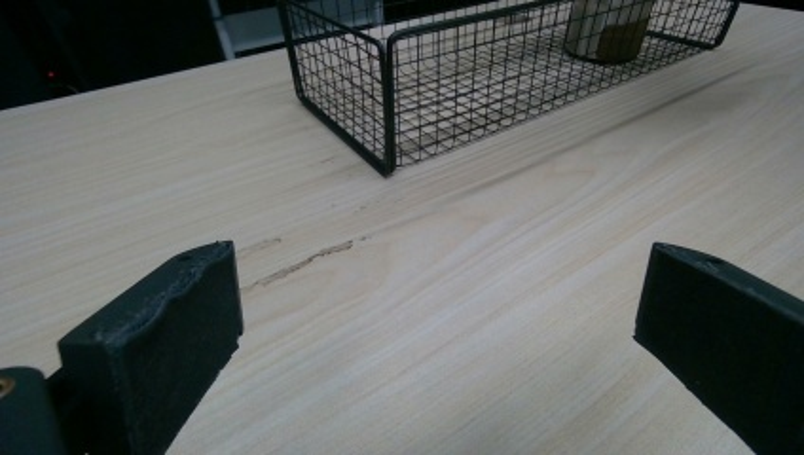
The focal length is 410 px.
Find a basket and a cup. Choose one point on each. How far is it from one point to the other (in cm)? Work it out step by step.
Basket: at (389, 105), depth ≈ 22.0 cm
Cup: at (607, 23), depth ≈ 35.1 cm
Difference across the image ≈ 21.4 cm
Depth difference = 35.1 − 22.0 = 13.1 cm
Total distance = √(difference across the image² + depth difference²) = √(21.4² + 13.1²) = 25.1 cm
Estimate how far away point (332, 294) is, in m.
0.18
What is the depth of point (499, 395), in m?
0.14
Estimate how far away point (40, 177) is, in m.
0.27
